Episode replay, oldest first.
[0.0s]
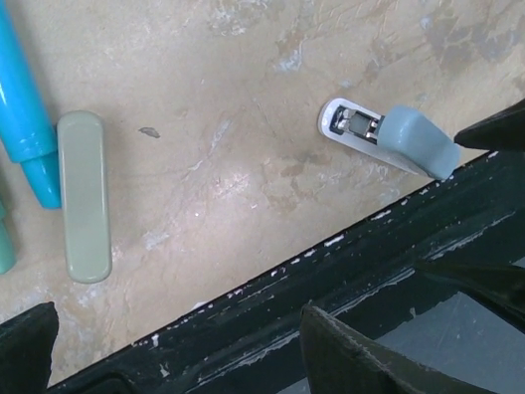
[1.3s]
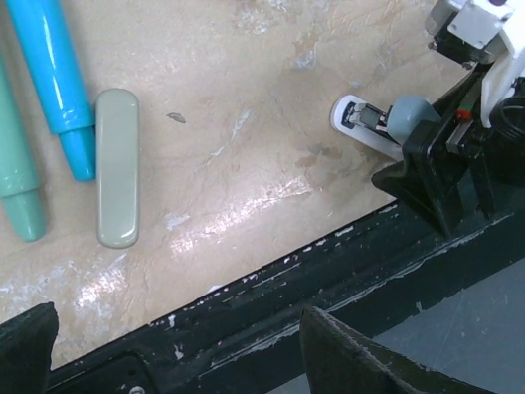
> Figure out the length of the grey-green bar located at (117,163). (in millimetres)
The longest measurement of the grey-green bar located at (117,163) is around 103 mm.
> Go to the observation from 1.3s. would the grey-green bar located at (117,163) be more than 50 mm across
no
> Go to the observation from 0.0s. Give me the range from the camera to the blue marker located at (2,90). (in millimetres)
The camera is separated from the blue marker located at (2,90) by 242 mm.
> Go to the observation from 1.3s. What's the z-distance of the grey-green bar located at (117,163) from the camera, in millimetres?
The grey-green bar located at (117,163) sits 276 mm from the camera.
